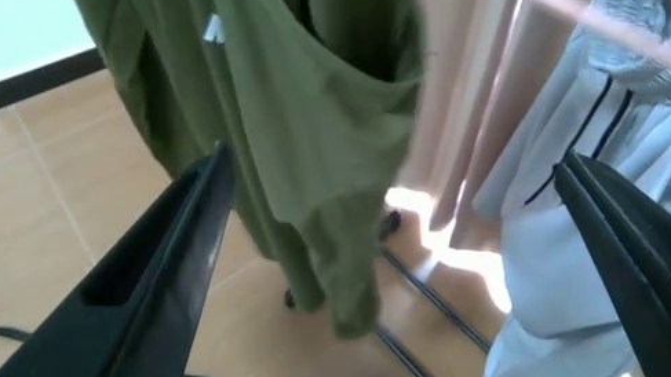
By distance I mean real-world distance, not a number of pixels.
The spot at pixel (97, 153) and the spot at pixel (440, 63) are 47.5 inches apart.
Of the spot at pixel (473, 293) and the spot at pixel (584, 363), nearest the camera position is the spot at pixel (584, 363).
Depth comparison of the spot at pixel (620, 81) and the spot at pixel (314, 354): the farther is the spot at pixel (314, 354).
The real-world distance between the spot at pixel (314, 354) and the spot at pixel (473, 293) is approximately 17.7 inches.
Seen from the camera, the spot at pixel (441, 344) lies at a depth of 44.6 inches.
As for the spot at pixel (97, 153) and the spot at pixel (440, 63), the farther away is the spot at pixel (97, 153).
